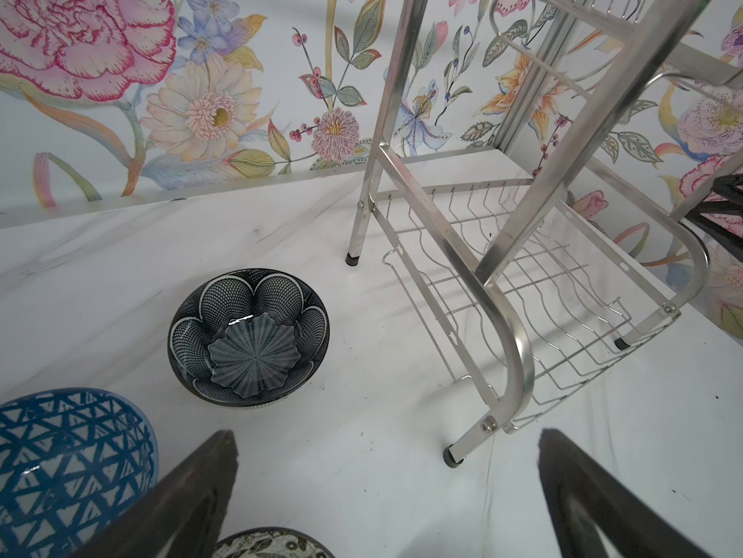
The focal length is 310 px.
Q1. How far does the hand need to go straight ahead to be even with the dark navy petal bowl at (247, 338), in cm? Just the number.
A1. 16.8

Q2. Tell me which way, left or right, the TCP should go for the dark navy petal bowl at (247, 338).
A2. left

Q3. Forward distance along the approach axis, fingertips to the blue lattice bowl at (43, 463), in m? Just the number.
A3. 0.066

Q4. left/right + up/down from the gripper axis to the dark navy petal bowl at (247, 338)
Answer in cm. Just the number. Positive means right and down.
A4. (-12.4, 9.0)

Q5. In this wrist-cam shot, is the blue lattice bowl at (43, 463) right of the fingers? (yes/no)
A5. No.

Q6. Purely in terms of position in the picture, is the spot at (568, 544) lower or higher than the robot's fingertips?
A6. Lower.

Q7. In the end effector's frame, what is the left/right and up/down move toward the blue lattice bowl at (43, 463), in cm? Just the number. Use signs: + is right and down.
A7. (-21.5, 10.2)

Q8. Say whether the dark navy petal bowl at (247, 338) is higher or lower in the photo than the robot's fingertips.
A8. Higher.

